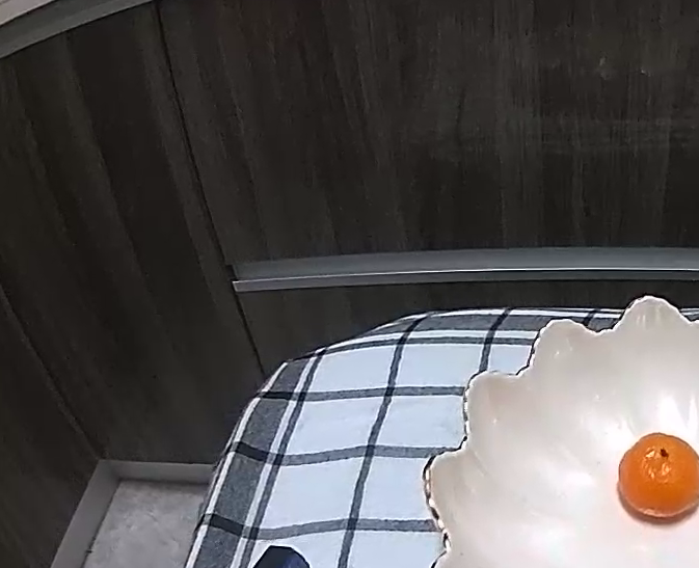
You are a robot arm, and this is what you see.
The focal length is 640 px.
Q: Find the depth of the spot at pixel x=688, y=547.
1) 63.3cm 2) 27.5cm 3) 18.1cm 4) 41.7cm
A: 2)
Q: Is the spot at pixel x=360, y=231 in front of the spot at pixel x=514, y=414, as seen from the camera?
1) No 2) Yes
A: 1)
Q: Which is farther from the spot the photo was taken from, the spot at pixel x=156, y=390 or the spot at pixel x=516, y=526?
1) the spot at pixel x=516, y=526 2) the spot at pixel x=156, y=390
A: 2)
